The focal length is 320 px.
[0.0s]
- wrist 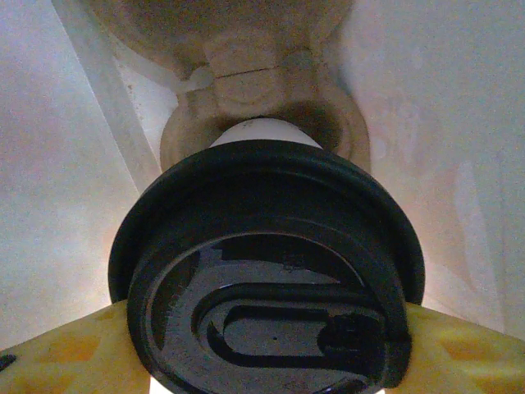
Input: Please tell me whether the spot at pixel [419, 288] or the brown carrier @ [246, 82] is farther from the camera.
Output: The brown carrier @ [246, 82]
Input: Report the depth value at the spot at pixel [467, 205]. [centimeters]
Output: Approximately 23.0 cm
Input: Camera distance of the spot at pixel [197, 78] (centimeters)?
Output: Approximately 17.4 cm
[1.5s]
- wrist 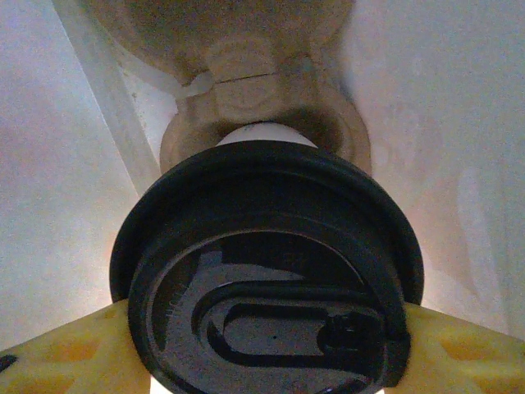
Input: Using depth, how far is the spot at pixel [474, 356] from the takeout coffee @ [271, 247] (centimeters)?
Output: Approximately 5.1 cm
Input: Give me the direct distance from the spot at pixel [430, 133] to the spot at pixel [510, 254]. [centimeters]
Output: Approximately 13.0 cm
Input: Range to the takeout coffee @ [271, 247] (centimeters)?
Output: Approximately 7.2 cm
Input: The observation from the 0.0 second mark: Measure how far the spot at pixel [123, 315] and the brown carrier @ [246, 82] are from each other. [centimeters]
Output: Approximately 12.1 cm
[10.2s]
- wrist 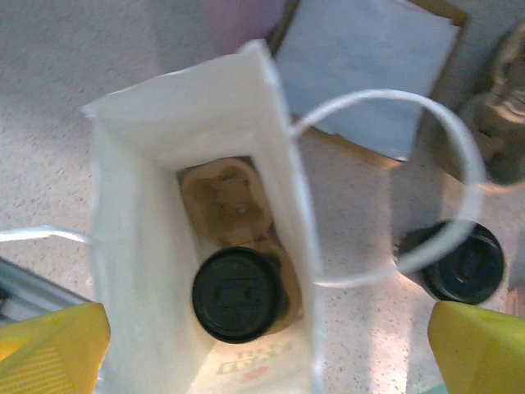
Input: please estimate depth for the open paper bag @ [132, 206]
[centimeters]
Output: Approximately 23.8 cm
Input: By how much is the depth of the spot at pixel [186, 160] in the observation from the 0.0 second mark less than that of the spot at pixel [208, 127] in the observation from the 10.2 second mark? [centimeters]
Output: 20.3 cm
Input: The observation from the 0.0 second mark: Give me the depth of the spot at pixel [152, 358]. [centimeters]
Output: Approximately 8.3 cm
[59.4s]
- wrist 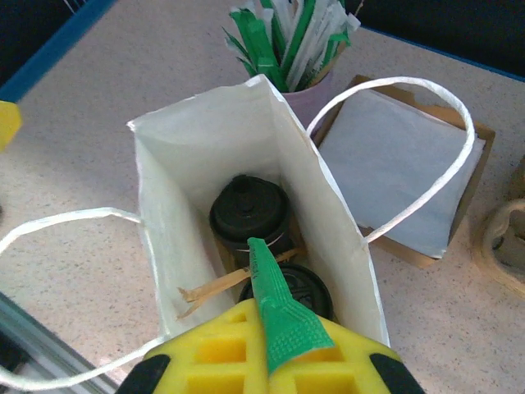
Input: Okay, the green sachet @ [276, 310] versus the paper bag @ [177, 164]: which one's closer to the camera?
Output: The green sachet
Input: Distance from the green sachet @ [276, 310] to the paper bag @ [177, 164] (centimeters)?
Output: Approximately 23.9 cm
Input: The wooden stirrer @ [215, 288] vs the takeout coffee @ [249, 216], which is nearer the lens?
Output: The wooden stirrer
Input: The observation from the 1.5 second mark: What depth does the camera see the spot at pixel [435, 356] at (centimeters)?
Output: Approximately 6.5 cm
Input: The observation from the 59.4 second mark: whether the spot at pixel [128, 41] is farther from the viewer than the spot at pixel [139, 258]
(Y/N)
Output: Y
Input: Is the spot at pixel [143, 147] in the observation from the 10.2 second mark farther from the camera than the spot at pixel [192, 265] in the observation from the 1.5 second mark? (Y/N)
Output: Y
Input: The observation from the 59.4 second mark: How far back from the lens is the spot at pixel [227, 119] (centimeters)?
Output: Approximately 27.0 cm
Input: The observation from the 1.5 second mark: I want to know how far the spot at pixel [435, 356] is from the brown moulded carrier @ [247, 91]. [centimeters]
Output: Approximately 13.8 cm
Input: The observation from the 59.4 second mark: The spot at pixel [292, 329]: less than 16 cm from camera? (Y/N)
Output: Y
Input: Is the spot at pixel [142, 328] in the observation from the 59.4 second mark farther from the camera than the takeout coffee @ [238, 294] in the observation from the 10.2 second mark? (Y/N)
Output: Y
